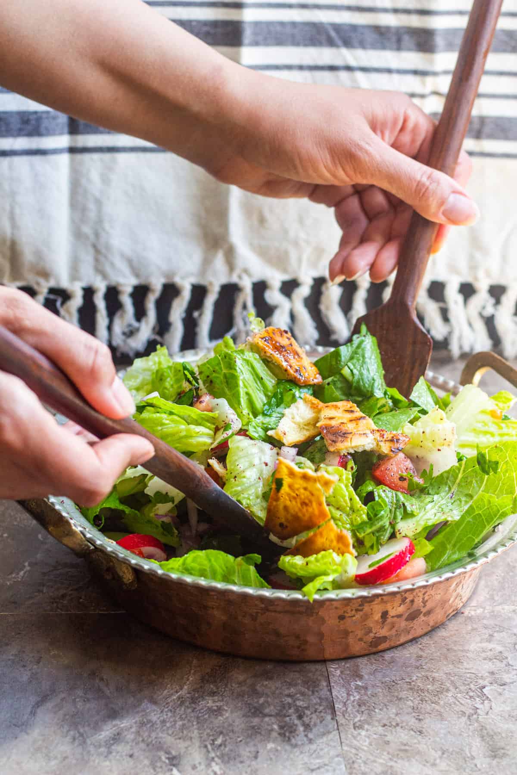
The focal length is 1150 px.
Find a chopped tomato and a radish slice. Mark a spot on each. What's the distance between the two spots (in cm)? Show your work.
Chopped tomato: at (393, 472), depth ≈ 65.4 cm
Radish slice: at (384, 561), depth ≈ 59.4 cm
Gap in the image plane ≈ 4.3 cm
Depth gap = 65.4 - 59.4 = 6.0 cm
Straight-line distance = √(gap in the image plane² + depth gap²) = √(4.3² + 6.0²) = 7.4 cm
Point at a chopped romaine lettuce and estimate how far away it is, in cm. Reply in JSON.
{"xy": [217, 567], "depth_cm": 59.3}
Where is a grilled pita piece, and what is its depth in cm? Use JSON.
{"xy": [356, 431], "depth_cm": 63.4}
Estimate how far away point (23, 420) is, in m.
0.497
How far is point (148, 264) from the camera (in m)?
0.992
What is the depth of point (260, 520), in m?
0.631
